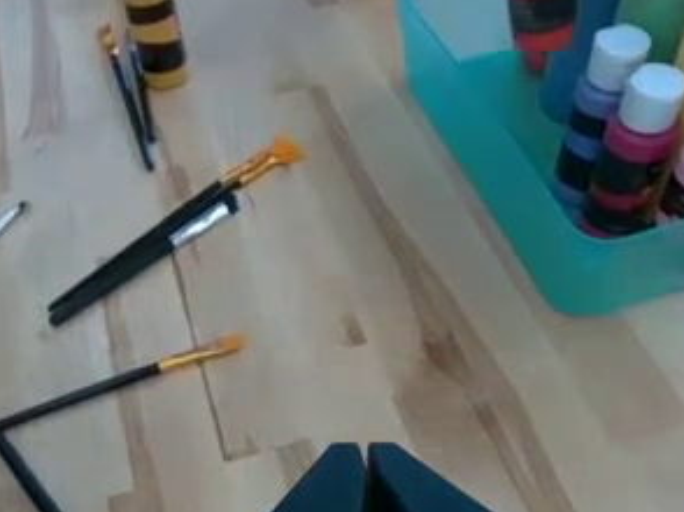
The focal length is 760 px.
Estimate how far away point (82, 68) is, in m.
0.554
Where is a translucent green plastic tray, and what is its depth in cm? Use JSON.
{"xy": [599, 275], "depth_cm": 36.2}
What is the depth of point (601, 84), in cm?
37.6
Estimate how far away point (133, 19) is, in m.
0.494
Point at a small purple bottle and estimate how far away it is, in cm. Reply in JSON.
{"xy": [620, 45], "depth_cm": 36.7}
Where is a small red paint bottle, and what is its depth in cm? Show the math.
Location: (640, 138)
Opposite edges: (604, 141), (666, 161)
Apparent size = √((666 - 604)² + (161 - 141)²) = 65 px
True size ≈ 3.1 cm
Depth = focal length · true size / apparent size = 760 · 3.1 / 65 = 36.2 cm
